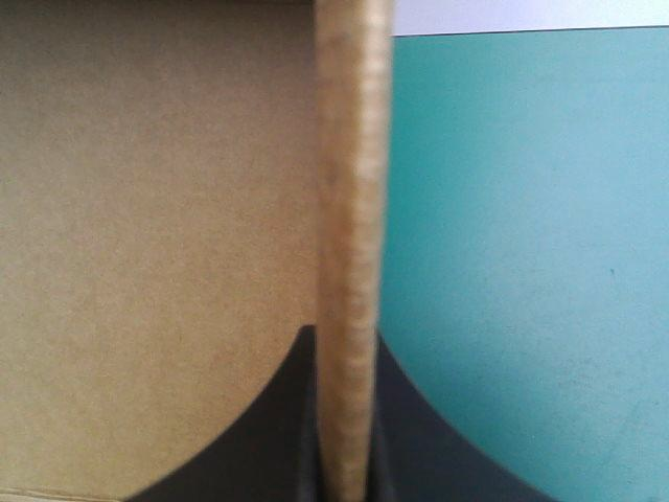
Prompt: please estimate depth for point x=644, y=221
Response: Estimated at 36.9 cm.

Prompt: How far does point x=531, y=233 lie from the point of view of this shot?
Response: It's 39.4 cm away.

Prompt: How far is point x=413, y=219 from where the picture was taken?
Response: Maybe 43.5 cm.

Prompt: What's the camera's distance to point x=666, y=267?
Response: It's about 35.2 cm away.

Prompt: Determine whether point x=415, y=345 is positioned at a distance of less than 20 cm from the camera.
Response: No

